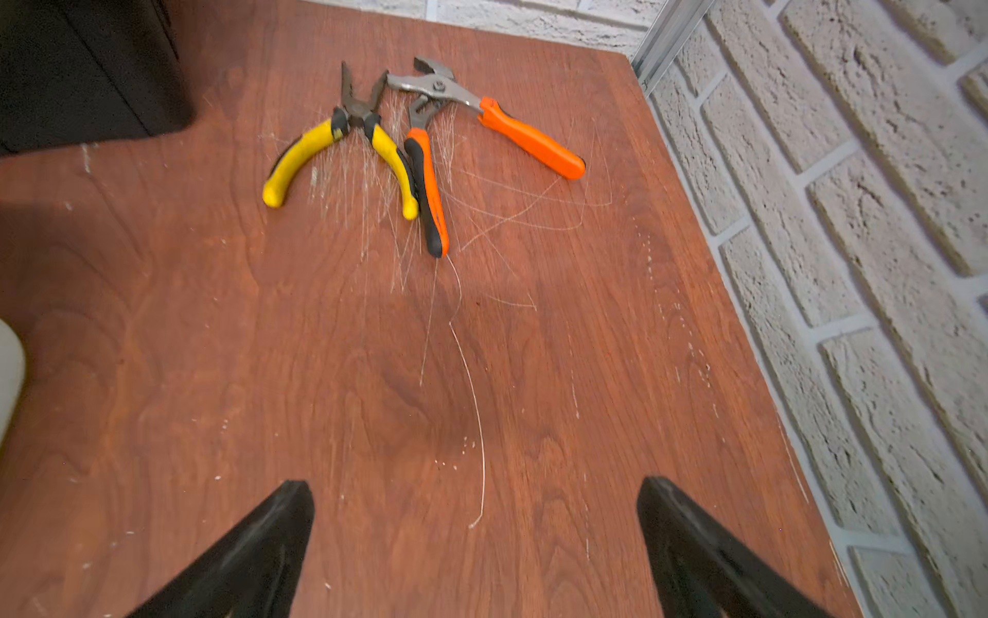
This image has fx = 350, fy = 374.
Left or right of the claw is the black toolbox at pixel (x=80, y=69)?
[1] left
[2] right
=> 1
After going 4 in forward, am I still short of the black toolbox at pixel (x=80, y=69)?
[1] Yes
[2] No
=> 1
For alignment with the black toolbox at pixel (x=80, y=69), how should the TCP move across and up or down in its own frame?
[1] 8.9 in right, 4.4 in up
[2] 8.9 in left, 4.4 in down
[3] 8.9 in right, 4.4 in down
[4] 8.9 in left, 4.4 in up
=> 4
